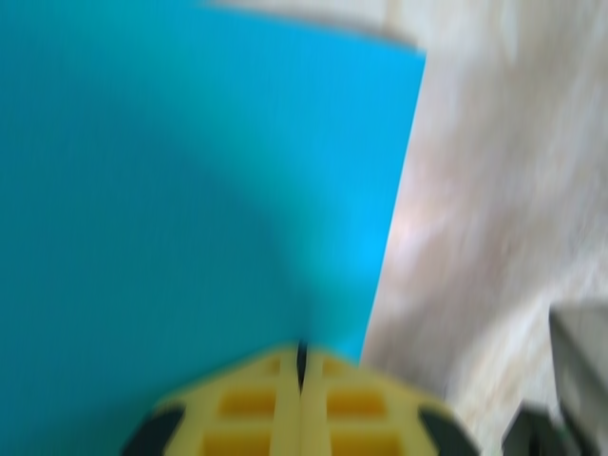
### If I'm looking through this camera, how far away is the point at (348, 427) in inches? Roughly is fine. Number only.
2

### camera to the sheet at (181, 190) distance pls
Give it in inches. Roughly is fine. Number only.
2

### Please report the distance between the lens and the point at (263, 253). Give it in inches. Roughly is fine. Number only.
3

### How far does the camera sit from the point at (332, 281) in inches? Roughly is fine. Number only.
4

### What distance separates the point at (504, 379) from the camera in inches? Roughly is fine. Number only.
9

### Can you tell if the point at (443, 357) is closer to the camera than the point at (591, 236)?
Yep.

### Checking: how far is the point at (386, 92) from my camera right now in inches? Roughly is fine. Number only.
3

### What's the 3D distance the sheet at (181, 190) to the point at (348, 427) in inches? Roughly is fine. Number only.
2

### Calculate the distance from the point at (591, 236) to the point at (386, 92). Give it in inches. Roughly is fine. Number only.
9

